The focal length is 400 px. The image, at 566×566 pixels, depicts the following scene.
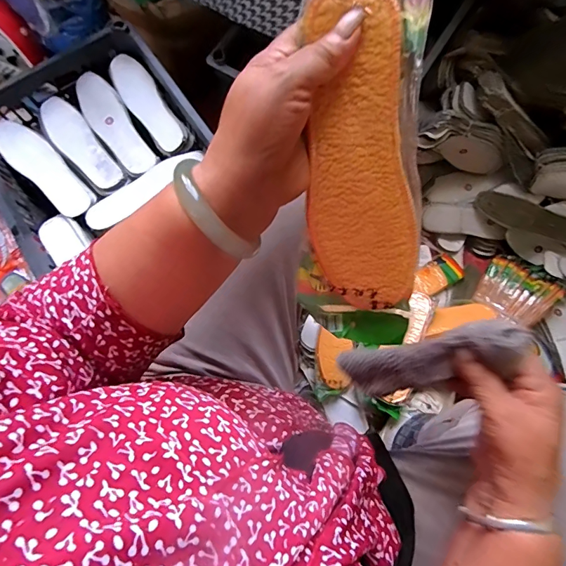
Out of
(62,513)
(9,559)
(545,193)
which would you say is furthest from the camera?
(545,193)

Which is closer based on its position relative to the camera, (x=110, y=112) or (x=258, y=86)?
(x=258, y=86)

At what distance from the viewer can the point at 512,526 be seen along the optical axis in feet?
0.882

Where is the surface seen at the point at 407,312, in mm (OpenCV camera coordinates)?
(95, 23, 305)

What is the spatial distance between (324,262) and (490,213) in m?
0.678

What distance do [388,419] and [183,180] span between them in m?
0.650

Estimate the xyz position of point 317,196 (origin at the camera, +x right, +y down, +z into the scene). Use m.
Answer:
(0.023, -0.059, 0.272)

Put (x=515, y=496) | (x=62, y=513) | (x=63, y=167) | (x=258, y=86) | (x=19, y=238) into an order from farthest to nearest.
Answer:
(x=63, y=167)
(x=19, y=238)
(x=515, y=496)
(x=258, y=86)
(x=62, y=513)

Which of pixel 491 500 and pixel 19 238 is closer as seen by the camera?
pixel 491 500

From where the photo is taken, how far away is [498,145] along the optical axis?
2.619ft

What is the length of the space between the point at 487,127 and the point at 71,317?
792 mm

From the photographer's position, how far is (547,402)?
0.285 metres

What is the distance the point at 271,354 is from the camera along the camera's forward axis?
0.445 m

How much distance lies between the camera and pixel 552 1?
83.7cm

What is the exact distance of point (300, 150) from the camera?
25.4 cm

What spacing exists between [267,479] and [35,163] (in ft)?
2.389

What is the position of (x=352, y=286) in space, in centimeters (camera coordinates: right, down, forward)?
(5.2, 0.2, 29.9)

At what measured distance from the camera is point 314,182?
0.881 ft

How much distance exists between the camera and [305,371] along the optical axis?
2.664 feet

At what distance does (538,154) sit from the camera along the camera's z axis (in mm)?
816

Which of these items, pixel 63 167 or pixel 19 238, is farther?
pixel 63 167

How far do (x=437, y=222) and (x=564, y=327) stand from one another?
1.075 ft

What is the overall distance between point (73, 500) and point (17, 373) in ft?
0.294
